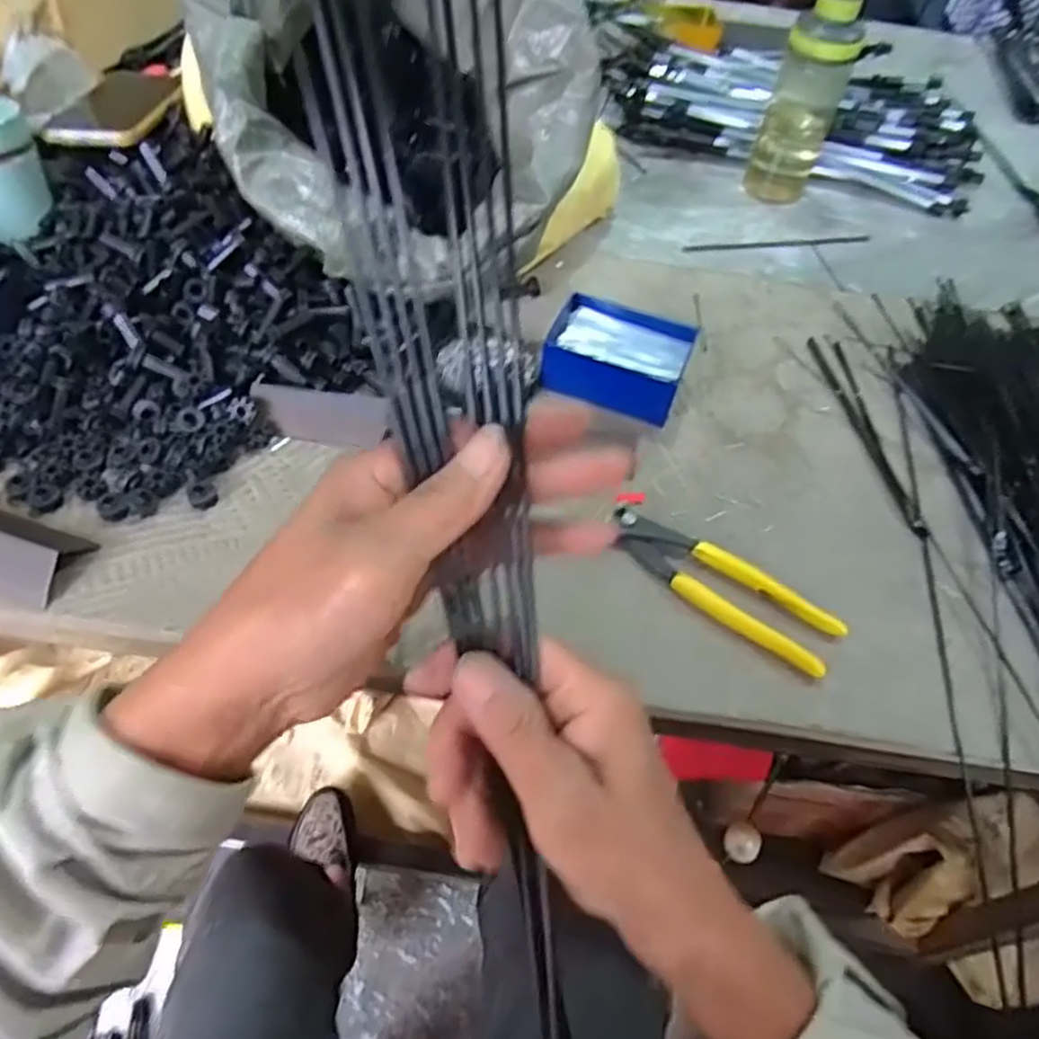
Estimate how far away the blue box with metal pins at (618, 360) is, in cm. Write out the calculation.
Edge pixels: (547, 334), (682, 379)
Real span across the view ≈ 11.4 cm
Apparent span = √((682 - 547)² + (379 - 334)²) = 142 px
Focal length ≈ 720 px
Distance = focal length × real span / apparent span = 720 × 11.4 / 142 = 57.8 cm
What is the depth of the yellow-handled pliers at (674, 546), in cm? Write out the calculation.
Edge pixels: (619, 503), (841, 638)
Real span across the view ≈ 16.8 cm
Apparent span = √((841 - 619)² + (638 - 503)²) = 260 px
Distance = focal length × real span / apparent span = 720 × 16.8 / 260 = 46.5 cm
